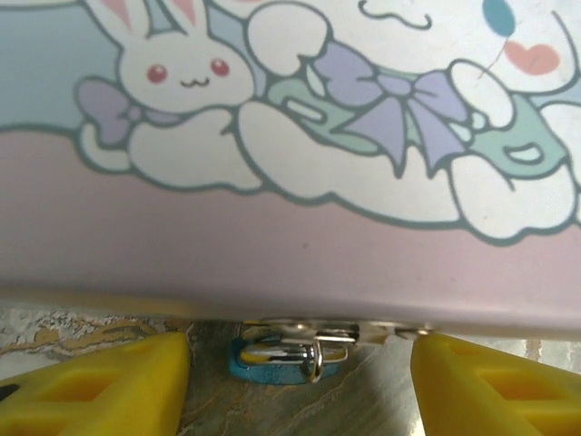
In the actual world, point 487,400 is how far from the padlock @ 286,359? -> 2.1 inches.
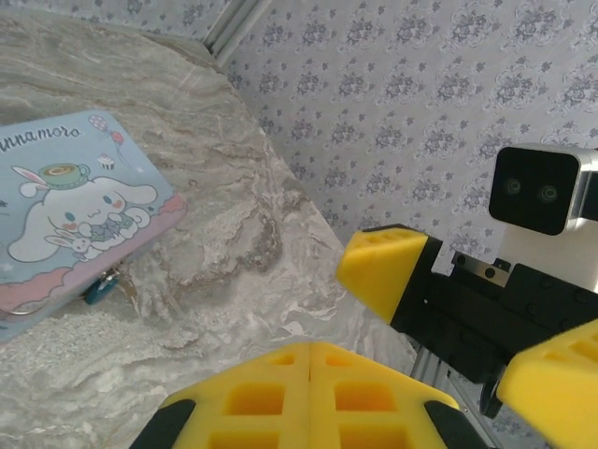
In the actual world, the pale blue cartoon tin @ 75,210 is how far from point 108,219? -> 1.0 inches.
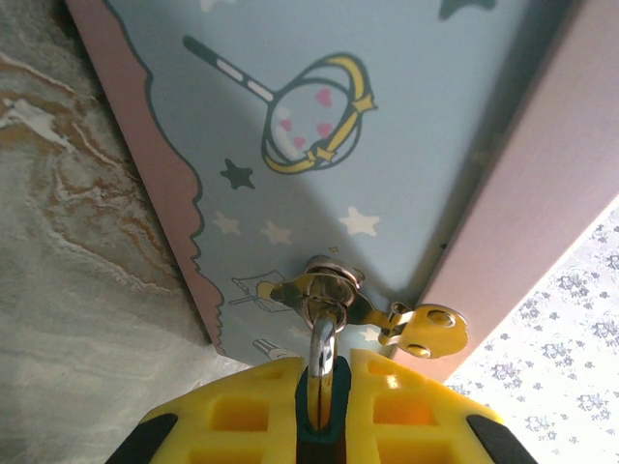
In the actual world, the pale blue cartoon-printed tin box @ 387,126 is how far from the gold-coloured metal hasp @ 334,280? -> 1.4 inches.
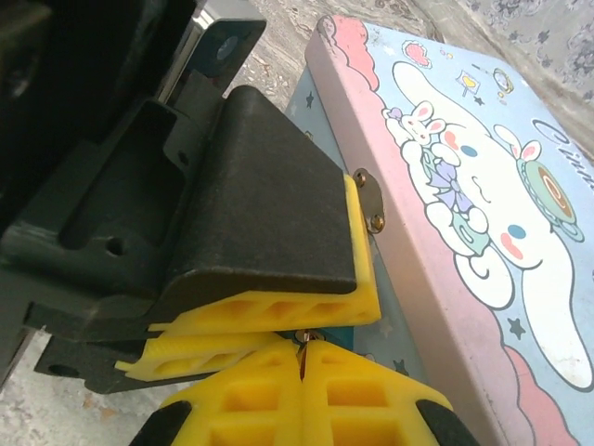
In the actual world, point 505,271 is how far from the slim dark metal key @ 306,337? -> 2.2 inches.
